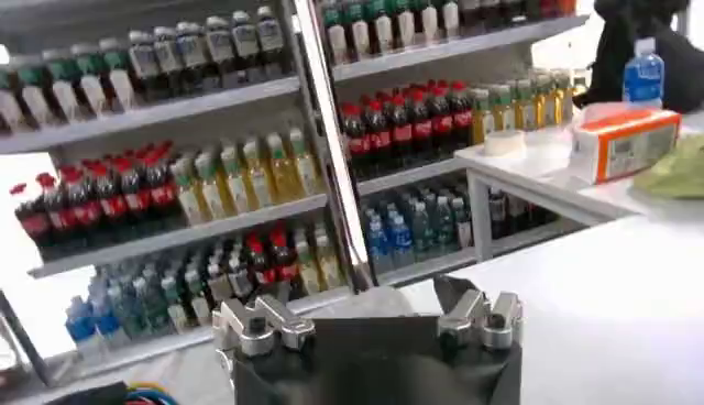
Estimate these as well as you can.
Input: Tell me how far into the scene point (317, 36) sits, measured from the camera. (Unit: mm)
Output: Maybe 930 millimeters.
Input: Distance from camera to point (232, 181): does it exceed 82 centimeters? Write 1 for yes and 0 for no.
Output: 1
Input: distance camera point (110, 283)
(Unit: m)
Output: I'd estimate 1.226 meters.
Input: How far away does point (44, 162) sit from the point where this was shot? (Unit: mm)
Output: 1340 millimeters, roughly.
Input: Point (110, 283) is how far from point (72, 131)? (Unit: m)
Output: Roughly 0.523 meters in a straight line.
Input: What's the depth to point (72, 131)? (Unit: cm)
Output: Depth: 99.5 centimeters.
